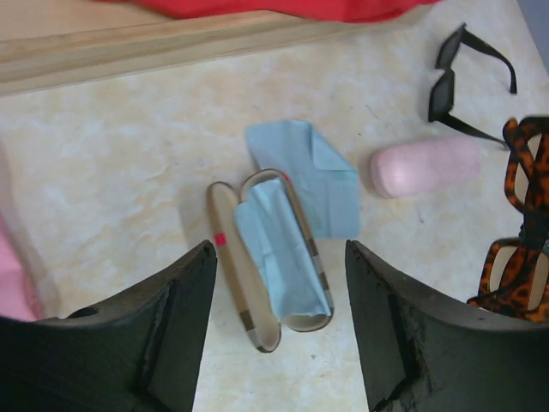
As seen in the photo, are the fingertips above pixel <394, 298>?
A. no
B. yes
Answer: B
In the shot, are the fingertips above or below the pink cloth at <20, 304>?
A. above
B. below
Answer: A
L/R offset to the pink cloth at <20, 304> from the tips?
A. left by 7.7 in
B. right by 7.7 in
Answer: A
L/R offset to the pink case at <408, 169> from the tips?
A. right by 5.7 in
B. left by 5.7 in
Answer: A
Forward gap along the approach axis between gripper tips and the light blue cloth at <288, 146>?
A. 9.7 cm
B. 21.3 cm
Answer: B
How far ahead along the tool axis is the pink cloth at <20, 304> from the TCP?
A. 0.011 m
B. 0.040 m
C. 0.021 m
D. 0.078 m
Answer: C
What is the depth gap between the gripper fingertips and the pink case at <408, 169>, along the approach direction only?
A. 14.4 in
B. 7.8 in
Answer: B
